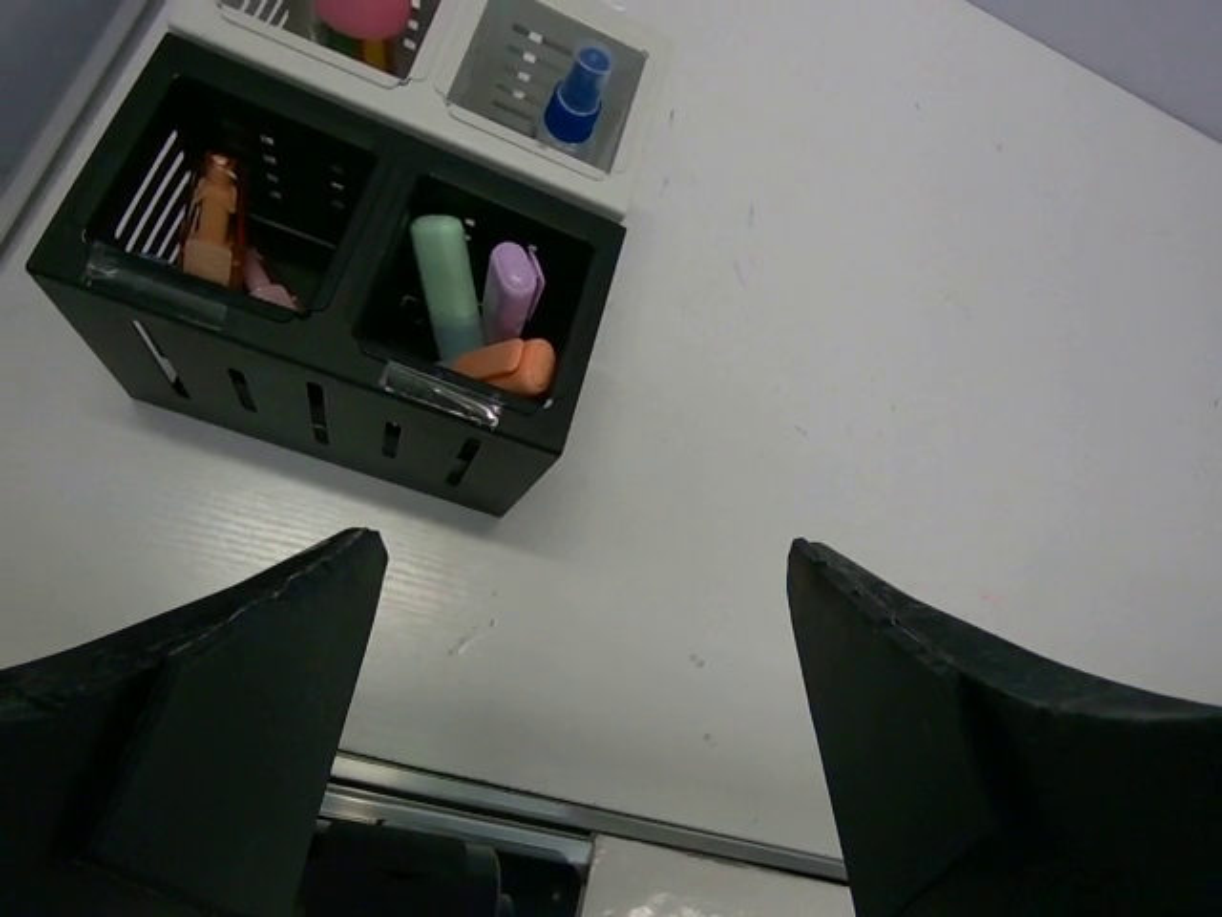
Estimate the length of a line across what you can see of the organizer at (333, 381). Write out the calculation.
Actual size: about 18.7 cm
Edges: (75, 183), (579, 393)
Apparent size = sqrt((579 - 75)^2 + (393 - 183)^2) = 546 px
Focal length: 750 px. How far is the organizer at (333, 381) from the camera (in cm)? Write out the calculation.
Depth = focal length * actual size / apparent size = 750 * 18.7 / 546 = 25.7 cm
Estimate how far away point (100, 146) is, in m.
0.256
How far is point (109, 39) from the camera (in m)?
0.427
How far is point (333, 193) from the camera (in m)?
0.319
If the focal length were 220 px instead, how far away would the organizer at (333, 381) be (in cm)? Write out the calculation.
Depth = focal length * actual size / apparent size = 220 * 18.7 / 546 = 7.5 cm
